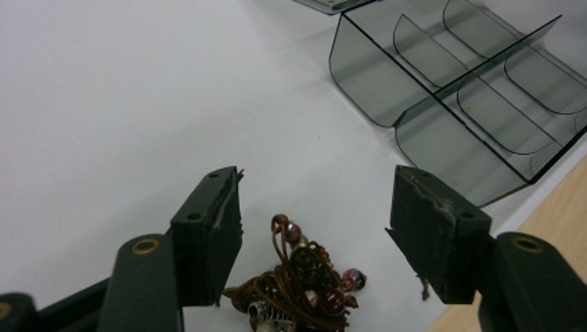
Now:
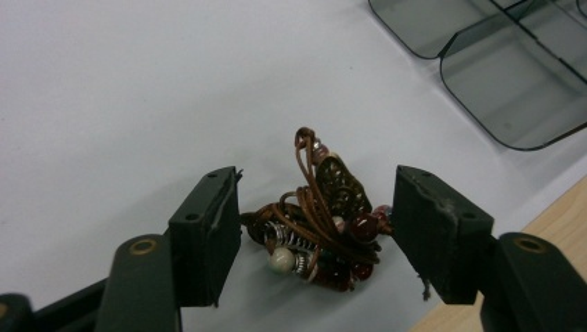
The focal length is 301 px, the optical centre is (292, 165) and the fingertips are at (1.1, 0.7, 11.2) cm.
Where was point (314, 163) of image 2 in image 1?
[289, 242]
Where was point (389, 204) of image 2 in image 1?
[356, 267]
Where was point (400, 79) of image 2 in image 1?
[362, 145]
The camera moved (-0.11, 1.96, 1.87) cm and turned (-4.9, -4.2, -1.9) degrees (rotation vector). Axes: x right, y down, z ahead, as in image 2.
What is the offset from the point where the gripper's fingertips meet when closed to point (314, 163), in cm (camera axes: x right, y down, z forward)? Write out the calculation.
Same point in image 1: (289, 242)
Lens distortion: small
With the camera's turn undone = (289, 242) rotated by (4.9, 4.2, 1.9) degrees = (309, 215)
Parallax in y = 215 - 163 = 52 px
Pixels from centre = 215 - 165 = 50 px
Depth = (focal length * move down - pixels from centre * move ahead) / parallax = (301 * 1.96 - 50 * 1.87) / 52 = (589.96 - 93.5) / 52 = 496.46 / 52 = 9.5 cm
Right of the camera = (x - centre x) * depth / focal length = (314 - 292) * 9.5 / 301 = 0.7 cm
Down from the camera = (y - centre y) * depth / focal length = (163 - 165) * 9.5 / 301 = -0.1 cm
Offset = (right, down, depth) - fingertips = (0.7, -0.1, 9.5) - (1.1, 0.7, 11.2) = (-0.4, -0.8, -1.7) cm
Between the fingers? maybe
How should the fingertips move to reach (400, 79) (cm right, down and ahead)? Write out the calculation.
Same point in image 1: (362, 145)
Lens distortion: small
With the camera's turn undone = (362, 145) rotated by (4.9, 4.2, 1.9) degrees = (388, 121)
Parallax in y = 121 - 79 = 42 px
Pixels from centre = 121 - 165 = -44 px
Depth = (focal length * move down - pixels from centre * move ahead) / parallax = (301 * 1.96 - (-44) * 1.87) / 42 = (589.96 - (-82.28)) / 42 = 672.24 / 42 = 16.0 cm
Right of the camera = (x - centre x) * depth / focal length = (400 - 292) * 16.0 / 301 = 5.7 cm
Down from the camera = (y - centre y) * depth / focal length = (79 - 165) * 16.0 / 301 = -4.6 cm
Offset = (right, down, depth) - fingertips = (5.7, -4.6, 16.0) - (1.1, 0.7, 11.2) = (4.6, -5.3, 4.8) cm
Between the fingers? no
